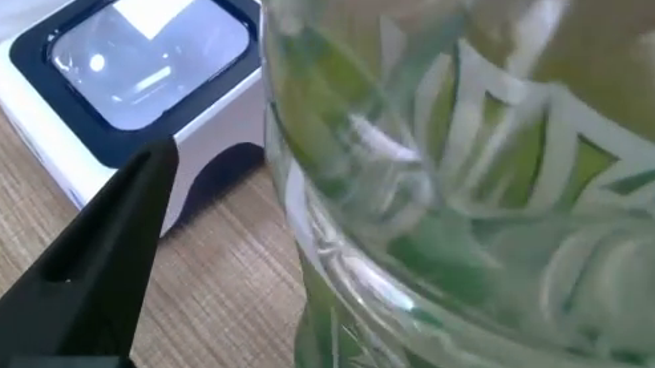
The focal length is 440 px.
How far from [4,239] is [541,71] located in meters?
0.29

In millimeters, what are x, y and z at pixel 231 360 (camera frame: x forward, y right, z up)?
(179, -39, -72)

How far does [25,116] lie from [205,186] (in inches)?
2.86

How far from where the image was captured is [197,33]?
0.18 metres

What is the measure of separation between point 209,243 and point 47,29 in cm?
11.3

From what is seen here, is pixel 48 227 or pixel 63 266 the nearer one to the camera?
pixel 63 266

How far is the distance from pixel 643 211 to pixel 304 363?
7.02 inches

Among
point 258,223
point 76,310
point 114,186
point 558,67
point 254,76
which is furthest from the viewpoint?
point 558,67

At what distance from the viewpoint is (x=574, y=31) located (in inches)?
10.09

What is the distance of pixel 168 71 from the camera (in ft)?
0.56

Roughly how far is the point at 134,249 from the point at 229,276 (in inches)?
4.19

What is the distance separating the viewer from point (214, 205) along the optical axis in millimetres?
207

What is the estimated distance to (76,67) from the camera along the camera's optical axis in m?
0.17

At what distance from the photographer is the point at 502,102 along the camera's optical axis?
24.2 cm

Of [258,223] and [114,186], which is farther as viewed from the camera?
[258,223]

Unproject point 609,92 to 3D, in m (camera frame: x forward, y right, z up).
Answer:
(0.250, 0.160, 0.052)

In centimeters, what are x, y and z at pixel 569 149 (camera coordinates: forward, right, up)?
(23.4, 12.8, 1.8)

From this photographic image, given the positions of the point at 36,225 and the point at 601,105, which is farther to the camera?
the point at 601,105

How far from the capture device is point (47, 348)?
0.07m

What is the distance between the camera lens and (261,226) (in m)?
0.21

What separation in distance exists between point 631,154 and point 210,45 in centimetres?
22.1

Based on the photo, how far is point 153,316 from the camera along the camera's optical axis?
184 mm

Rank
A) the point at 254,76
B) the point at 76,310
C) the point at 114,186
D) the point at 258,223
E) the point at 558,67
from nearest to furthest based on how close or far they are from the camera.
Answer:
the point at 76,310 < the point at 114,186 < the point at 254,76 < the point at 258,223 < the point at 558,67
